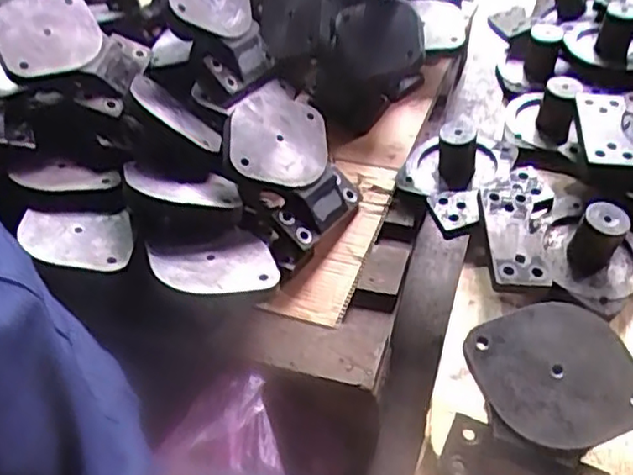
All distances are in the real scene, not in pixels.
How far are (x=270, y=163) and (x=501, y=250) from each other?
10.68 inches

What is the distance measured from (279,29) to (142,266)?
1.400ft

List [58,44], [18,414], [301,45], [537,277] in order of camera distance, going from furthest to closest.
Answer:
[301,45] → [58,44] → [537,277] → [18,414]

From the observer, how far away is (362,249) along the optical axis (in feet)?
2.662

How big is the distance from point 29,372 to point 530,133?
705 mm

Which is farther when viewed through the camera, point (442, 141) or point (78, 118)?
point (78, 118)

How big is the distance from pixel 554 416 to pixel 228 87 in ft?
1.836

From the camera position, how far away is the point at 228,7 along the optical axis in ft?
2.993

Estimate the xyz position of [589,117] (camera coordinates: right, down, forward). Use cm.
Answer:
(28.4, -12.5, 70.1)

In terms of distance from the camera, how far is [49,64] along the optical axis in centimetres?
83.6

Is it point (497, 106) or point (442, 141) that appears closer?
point (442, 141)

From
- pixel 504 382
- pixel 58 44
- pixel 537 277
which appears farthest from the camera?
pixel 58 44

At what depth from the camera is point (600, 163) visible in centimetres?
70.7

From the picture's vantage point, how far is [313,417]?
2.497 ft

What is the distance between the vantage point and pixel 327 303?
77.8 cm

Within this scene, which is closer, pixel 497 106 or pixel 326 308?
pixel 326 308

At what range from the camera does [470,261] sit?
75.3 cm

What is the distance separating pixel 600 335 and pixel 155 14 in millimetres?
800

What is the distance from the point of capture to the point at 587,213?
2.216ft

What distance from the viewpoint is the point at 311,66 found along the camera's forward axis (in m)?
0.952

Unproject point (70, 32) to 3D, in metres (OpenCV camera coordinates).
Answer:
(-0.314, -0.262, 0.865)

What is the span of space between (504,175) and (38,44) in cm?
59.0

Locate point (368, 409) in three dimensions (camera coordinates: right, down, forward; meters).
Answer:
(0.057, 0.189, 0.740)
